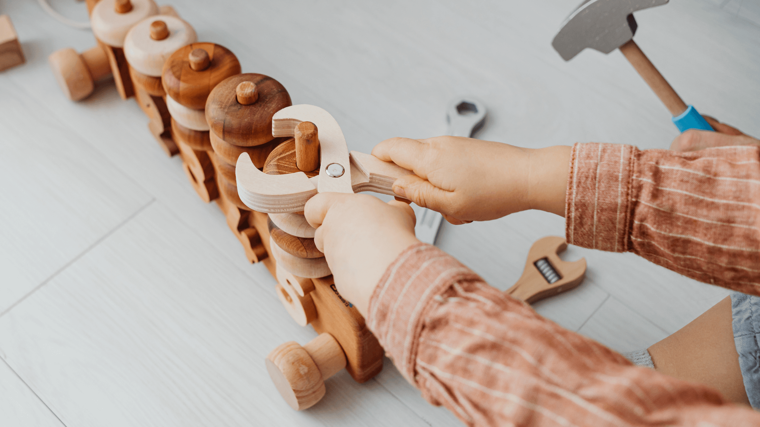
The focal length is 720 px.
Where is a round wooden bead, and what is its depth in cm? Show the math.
Pixel: (245, 115)
Endpoints: (209, 126), (287, 90)
Size in pixels = √((287 − 209)² + (126 − 90)²) = 86 px
Actual size ≈ 5.6 cm
Distance = focal length × actual size / size in pixels = 720 × 5.6 / 86 = 46.9 cm
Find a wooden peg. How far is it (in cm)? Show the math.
Pixel: (305, 369)
Endpoints: (277, 390), (338, 343)
Size in pixels = √((338 − 277)² + (390 − 343)²) = 77 px
Actual size ≈ 5.3 cm
Distance = focal length × actual size / size in pixels = 720 × 5.3 / 77 = 49.6 cm
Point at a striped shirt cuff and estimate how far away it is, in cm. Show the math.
Pixel: (410, 299)
Endpoints: (386, 354), (436, 248)
Size in pixels = √((436 − 386)² + (354 − 248)²) = 117 px
Actual size ≈ 5.9 cm
Distance = focal length × actual size / size in pixels = 720 × 5.9 / 117 = 36.3 cm
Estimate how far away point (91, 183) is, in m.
0.62
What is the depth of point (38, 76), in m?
0.68
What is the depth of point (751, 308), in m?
0.44
